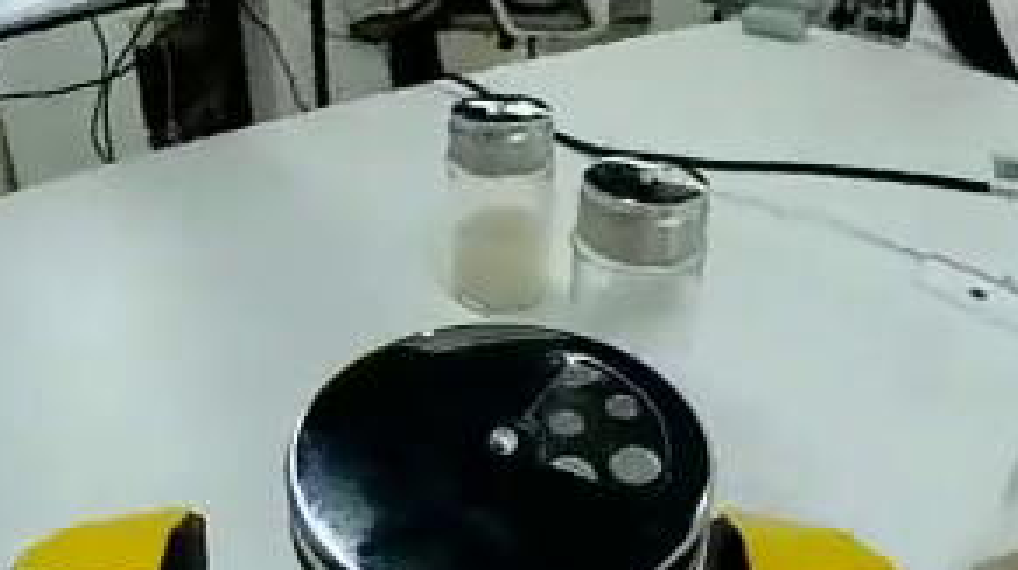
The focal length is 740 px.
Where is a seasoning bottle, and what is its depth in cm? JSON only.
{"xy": [498, 138], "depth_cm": 29.2}
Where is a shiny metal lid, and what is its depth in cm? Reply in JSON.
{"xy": [498, 480], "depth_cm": 7.6}
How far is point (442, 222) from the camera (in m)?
0.41
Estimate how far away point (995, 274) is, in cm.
32.5
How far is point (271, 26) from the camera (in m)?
1.92
